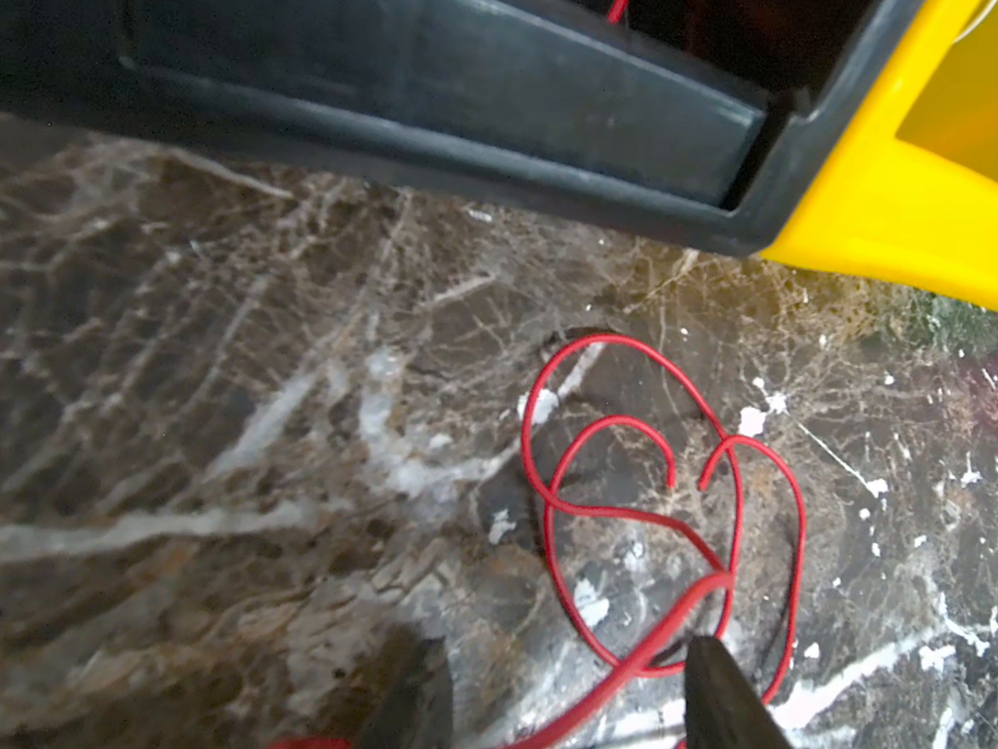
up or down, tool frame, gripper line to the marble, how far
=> Up 46 mm.
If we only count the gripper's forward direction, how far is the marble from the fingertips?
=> 10 mm.
